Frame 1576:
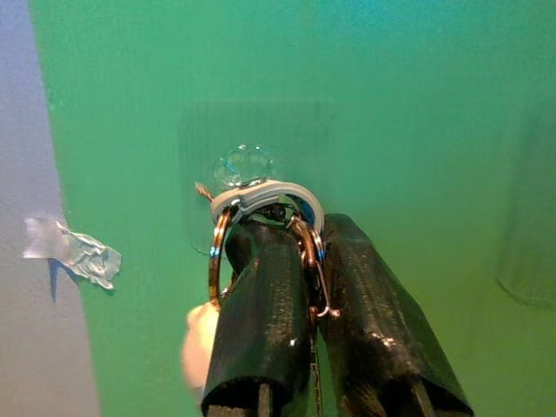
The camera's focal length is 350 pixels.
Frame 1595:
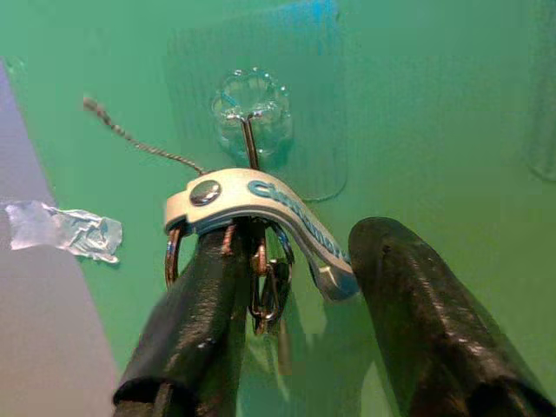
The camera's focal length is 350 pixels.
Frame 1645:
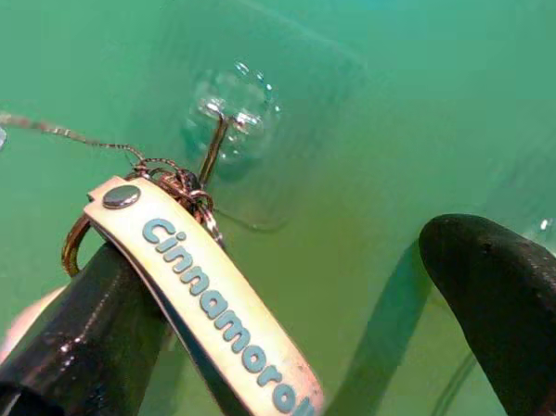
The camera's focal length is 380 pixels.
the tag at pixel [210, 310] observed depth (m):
0.071
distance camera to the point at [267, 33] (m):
0.096
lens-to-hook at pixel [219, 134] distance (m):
0.105
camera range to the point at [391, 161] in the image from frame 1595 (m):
0.101
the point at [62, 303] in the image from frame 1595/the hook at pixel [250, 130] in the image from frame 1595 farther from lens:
point at [62, 303] in the image from frame 1595
